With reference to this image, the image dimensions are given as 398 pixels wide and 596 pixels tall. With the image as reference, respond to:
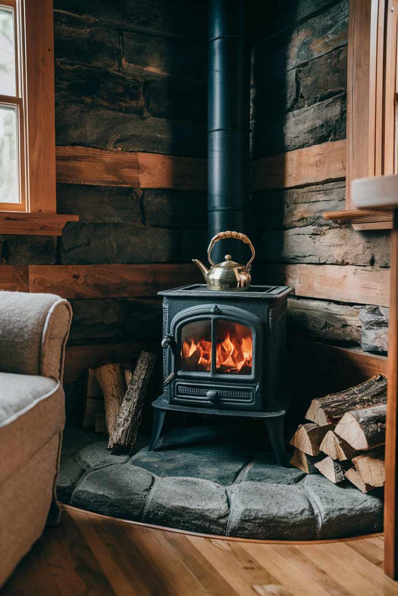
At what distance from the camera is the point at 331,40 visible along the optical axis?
2.42 m

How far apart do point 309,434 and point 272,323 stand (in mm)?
471

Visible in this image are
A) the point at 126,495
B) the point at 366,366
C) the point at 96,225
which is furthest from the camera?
the point at 96,225

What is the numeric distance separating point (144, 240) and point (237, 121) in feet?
2.61

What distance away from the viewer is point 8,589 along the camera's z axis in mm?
1525

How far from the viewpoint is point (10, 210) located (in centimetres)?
257

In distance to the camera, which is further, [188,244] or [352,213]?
[188,244]

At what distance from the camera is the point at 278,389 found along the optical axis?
2289 mm

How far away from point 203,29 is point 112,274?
1.47 meters

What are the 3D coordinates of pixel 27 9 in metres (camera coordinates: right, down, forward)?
(-0.82, -1.38, 2.47)

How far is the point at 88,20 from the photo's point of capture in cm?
263

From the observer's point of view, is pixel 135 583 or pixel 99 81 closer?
pixel 135 583

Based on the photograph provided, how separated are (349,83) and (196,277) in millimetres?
1284

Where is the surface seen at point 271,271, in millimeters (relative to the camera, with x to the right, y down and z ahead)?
(409, -151, 2930)

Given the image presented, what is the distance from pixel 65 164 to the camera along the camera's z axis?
264 centimetres

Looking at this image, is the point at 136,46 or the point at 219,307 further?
the point at 136,46

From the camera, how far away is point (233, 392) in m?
2.18

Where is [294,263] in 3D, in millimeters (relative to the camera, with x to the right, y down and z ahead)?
(508, -186, 2750)

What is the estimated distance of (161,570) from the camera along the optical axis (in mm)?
1622

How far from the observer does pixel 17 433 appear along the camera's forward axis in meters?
1.44

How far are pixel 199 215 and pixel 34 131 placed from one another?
0.99 meters

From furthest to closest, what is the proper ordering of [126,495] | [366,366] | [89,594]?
[366,366]
[126,495]
[89,594]

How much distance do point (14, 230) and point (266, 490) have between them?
65.3 inches
